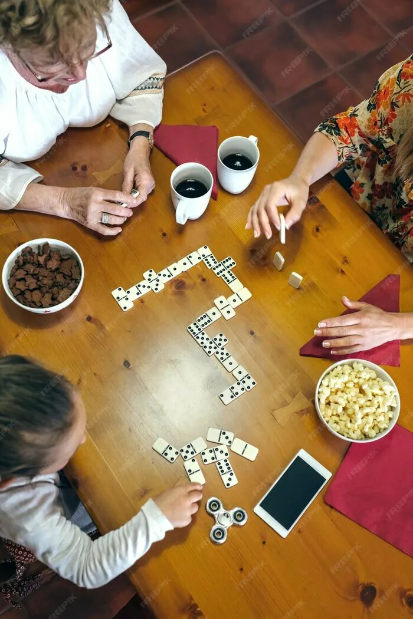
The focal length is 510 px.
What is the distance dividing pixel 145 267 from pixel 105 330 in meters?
0.21

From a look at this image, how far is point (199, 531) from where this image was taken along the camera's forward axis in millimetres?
1126

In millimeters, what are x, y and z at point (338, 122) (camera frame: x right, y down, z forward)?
(400, -566, 1528)

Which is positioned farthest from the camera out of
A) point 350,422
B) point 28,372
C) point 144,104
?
point 144,104

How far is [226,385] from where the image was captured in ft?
4.11

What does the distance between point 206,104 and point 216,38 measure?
1606mm

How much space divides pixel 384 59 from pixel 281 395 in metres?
2.47

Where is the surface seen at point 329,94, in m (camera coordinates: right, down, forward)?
(0.69, -1.20, 2.82)

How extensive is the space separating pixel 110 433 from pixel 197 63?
1.17 meters

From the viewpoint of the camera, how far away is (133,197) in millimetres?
1393

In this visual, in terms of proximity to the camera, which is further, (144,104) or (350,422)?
(144,104)

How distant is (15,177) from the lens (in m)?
1.38

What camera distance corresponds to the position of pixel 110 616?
1.53 meters

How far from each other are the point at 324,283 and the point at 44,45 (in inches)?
35.0

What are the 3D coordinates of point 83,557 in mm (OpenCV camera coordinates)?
(-271, 546, 1113)

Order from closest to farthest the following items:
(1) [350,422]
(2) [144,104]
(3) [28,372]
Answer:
(3) [28,372] → (1) [350,422] → (2) [144,104]

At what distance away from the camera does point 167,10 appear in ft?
9.68

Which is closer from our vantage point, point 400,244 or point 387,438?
point 387,438

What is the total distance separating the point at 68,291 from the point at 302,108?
6.66ft

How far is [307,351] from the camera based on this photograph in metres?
1.30

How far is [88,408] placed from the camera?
1.21m

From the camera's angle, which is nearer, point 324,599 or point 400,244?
point 324,599

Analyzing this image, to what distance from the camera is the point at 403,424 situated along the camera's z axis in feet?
4.08
